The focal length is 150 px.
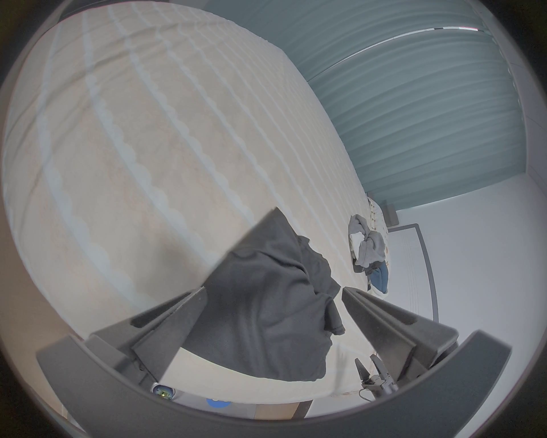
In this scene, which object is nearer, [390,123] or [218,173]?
[218,173]

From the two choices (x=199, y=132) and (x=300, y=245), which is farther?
(x=300, y=245)

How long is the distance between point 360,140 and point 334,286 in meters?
1.451

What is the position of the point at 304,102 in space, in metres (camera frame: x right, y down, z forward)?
(0.157, -0.560, 0.586)

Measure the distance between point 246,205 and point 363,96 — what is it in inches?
59.39

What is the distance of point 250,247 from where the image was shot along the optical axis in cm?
16.9

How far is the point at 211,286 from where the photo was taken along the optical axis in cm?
13.1

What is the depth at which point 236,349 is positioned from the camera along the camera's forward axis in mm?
130

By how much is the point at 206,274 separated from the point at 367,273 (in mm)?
778

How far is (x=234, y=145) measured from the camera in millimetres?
210

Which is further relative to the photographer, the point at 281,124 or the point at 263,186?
the point at 281,124

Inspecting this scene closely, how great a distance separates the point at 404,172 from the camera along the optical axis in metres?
1.171

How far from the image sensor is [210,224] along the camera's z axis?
0.159 metres

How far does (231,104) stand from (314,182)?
27.3 cm

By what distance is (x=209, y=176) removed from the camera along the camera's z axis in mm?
170

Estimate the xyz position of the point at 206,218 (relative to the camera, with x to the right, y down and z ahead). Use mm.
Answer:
(-73, -1, 156)

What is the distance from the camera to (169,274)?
4.48 inches

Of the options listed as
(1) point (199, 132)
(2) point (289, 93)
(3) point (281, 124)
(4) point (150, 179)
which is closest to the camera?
(4) point (150, 179)

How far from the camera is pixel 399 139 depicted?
3.282 feet

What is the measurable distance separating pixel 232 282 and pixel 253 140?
229 millimetres

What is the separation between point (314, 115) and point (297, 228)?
661 millimetres

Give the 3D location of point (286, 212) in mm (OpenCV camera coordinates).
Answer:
(26, -12, 267)

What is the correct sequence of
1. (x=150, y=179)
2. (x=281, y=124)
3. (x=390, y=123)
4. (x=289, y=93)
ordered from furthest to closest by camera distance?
(x=390, y=123)
(x=289, y=93)
(x=281, y=124)
(x=150, y=179)
